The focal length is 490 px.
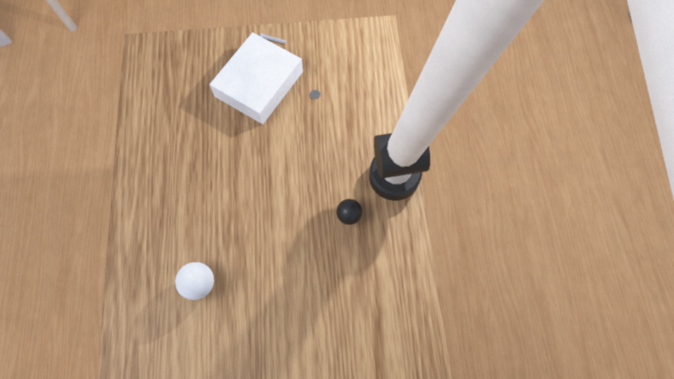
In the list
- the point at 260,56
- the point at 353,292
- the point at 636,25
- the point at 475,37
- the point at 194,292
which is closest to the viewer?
the point at 636,25

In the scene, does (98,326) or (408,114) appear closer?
(408,114)

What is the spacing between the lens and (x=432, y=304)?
76.5cm

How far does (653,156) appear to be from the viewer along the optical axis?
1.572 m

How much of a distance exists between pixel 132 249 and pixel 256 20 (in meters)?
1.190

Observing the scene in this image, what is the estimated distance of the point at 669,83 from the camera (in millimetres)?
175

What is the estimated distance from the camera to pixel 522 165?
156.1cm

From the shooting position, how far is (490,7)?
0.306 m

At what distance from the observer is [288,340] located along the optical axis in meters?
0.747

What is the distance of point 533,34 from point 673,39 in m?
1.739

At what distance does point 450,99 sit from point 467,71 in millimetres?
63

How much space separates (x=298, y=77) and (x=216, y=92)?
152 mm

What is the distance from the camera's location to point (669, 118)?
179mm

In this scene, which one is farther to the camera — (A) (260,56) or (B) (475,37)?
(A) (260,56)

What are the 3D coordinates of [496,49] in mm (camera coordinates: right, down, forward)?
(115, -102, 354)

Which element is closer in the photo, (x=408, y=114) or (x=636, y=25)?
(x=636, y=25)

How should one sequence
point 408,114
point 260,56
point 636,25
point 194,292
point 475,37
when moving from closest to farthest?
1. point 636,25
2. point 475,37
3. point 408,114
4. point 194,292
5. point 260,56

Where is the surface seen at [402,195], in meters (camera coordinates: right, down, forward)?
(0.108, 0.010, 0.800)

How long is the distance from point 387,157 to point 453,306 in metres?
0.839

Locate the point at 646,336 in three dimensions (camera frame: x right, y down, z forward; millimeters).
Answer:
(875, 416, 1381)

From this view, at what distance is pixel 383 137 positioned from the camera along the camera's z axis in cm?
72.5

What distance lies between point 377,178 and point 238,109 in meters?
0.285

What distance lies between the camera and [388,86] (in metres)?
0.900
